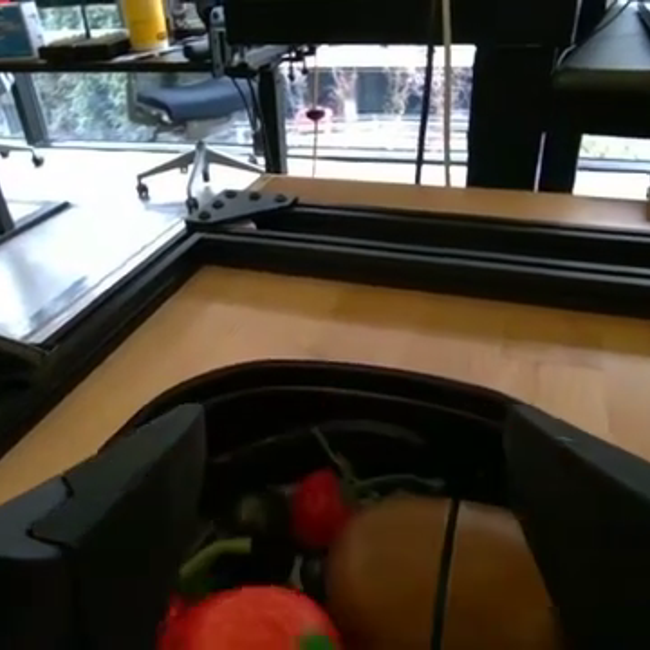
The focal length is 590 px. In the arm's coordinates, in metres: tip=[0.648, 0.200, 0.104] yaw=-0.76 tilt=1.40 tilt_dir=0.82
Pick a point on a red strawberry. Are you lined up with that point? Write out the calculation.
Red strawberry: at (255, 620)
Spot straight below the gripper: below the image
Offset right in the image ≈ -0.026 m
Offset up in the image ≈ 0.003 m
Image right, in the arm's axes = (cos(yaw), sin(yaw)) = (cos(-0.76), sin(-0.76)) = (0.725, -0.689)
Image up, in the arm's axes = (-sin(yaw), cos(yaw)) = (0.689, 0.725)
Move = offset right × image right + offset up × image up = -0.026 × (0.725, -0.689) + 0.003 × (0.689, 0.725) = (-0.017, 0.020) m
New position = tip + move = (0.648, 0.200) + (-0.017, 0.020) = (0.631, 0.220) m
Distance to move = √((-0.017)² + 0.020²) = 0.026 m
Lined up (within 0.02 m)? 0.026 ≥ 0.02, so no
